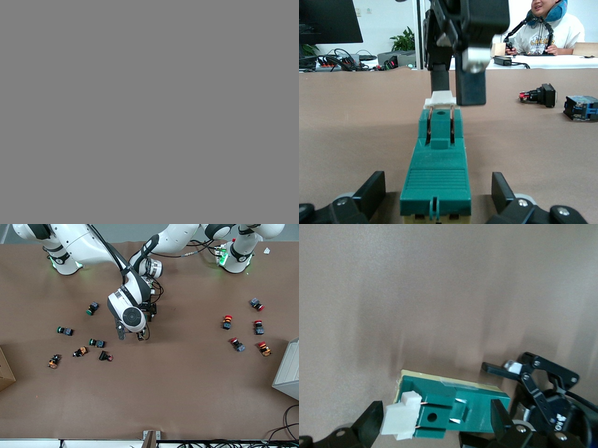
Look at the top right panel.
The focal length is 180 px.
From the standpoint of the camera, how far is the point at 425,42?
212 mm

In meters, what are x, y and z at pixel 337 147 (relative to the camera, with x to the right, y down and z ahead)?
(-0.132, 0.039, 0.210)

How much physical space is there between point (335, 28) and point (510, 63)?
869 mm

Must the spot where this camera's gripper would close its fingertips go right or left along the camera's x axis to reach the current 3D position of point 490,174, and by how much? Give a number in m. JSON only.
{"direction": "right", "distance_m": 0.048}

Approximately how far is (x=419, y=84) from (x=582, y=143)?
1.224 feet

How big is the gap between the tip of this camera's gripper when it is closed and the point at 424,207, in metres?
0.058

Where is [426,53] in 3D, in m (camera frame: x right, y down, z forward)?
(-0.029, -0.075, 0.221)

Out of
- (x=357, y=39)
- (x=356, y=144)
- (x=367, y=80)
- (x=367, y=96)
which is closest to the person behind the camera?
(x=356, y=144)

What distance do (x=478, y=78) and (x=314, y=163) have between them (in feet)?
0.603

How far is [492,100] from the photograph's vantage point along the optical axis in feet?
1.188

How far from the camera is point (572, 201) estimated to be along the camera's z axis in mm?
139

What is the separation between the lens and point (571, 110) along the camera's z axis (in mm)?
279

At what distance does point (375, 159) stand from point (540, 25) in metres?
1.667

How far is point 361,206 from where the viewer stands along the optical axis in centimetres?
11.3

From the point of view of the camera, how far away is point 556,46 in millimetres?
1346

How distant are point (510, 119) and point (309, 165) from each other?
25.8 centimetres

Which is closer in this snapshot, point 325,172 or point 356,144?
point 325,172

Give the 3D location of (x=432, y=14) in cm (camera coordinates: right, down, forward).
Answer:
(-1.8, -10.4, 18.8)

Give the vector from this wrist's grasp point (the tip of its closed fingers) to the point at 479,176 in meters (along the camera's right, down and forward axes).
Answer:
(0.037, -0.005, 0.001)

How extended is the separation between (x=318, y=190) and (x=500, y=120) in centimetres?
23.3

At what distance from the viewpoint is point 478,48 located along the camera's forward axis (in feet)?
0.414

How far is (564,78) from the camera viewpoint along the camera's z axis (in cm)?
55.1

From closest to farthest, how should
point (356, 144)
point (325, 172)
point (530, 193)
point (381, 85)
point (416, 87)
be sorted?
point (530, 193) < point (325, 172) < point (356, 144) < point (416, 87) < point (381, 85)

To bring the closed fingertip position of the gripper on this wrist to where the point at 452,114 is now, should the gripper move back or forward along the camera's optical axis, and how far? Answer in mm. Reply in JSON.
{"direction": "forward", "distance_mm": 27}

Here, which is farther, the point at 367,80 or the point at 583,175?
the point at 367,80

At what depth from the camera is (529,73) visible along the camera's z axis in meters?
0.617
